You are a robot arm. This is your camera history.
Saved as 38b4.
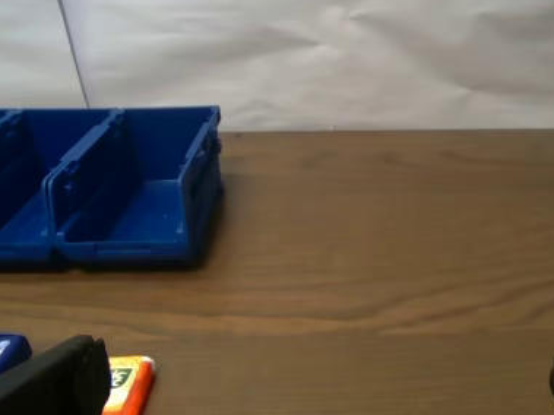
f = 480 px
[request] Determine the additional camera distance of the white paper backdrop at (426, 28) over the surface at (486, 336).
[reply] 21.5 cm.
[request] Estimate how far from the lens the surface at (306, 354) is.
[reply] 31.0 cm.
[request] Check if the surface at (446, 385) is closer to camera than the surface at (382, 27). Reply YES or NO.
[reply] YES.
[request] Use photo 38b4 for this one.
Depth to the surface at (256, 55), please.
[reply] 55.9 cm.
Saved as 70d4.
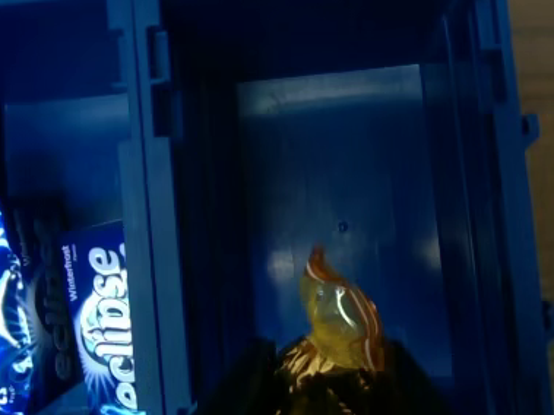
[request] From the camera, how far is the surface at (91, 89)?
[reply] 20.4 cm.
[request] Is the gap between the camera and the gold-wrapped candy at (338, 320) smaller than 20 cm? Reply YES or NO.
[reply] YES.
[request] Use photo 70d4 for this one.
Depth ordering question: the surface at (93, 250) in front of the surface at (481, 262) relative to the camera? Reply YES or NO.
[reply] NO.
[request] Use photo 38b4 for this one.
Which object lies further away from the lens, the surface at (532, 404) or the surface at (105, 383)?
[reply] The surface at (532, 404).
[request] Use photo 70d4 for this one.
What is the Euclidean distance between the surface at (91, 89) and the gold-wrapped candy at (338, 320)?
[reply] 16.6 cm.
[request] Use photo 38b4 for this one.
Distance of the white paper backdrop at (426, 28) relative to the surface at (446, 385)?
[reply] 40.0 cm.
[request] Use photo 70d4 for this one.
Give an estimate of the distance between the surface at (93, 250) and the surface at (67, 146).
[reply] 5.3 cm.
